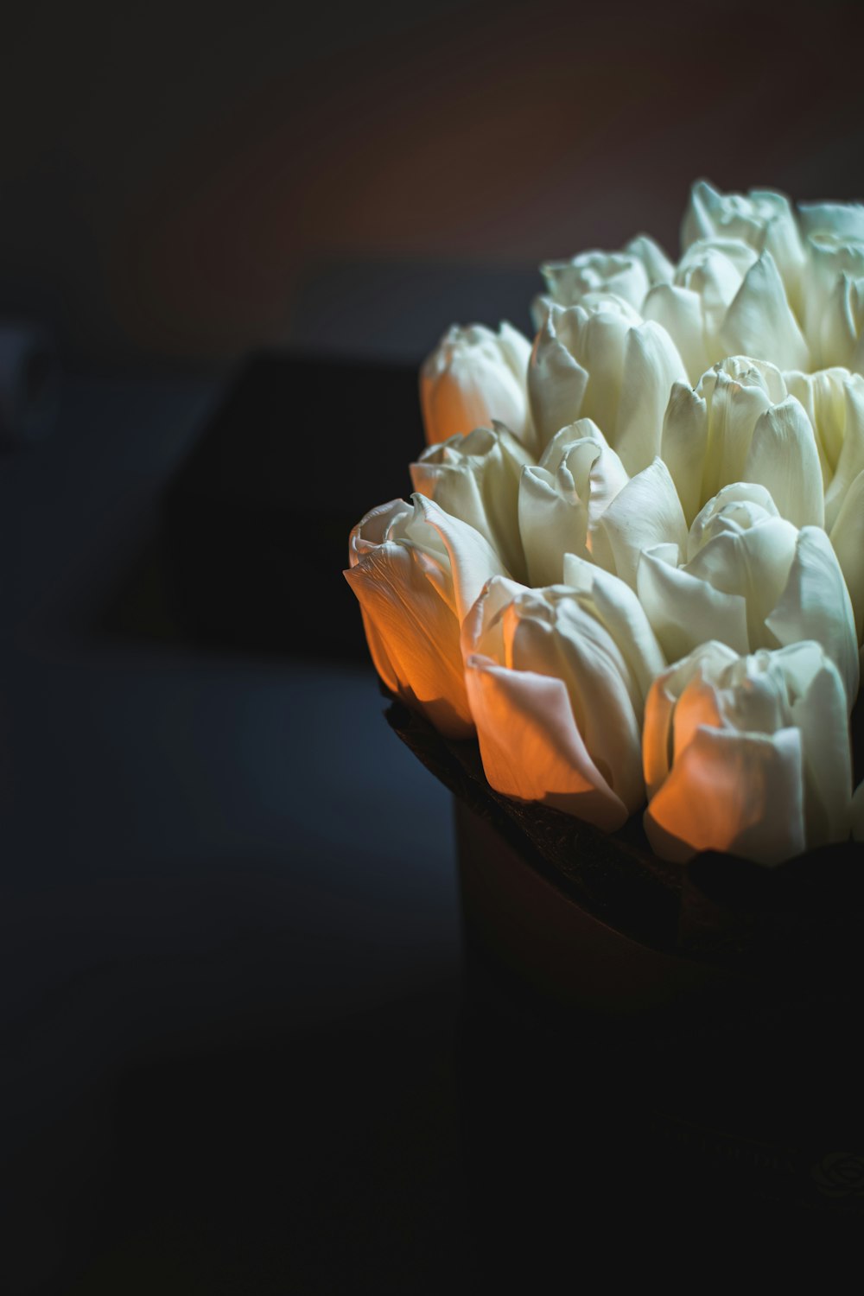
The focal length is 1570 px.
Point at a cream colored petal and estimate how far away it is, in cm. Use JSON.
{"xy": [588, 689], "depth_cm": 35.6}
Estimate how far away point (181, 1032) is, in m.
0.57
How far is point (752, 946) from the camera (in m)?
0.36
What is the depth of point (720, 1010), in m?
0.38
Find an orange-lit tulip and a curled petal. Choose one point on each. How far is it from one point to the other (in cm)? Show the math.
Orange-lit tulip: at (420, 603), depth ≈ 38.7 cm
Curled petal: at (536, 744), depth ≈ 35.9 cm
Gap in the image plane ≈ 4.3 cm
Depth gap = 38.7 - 35.9 = 2.8 cm
Distance = √(gap in the image plane² + depth gap²) = √(4.3² + 2.8²) = 5.1 cm
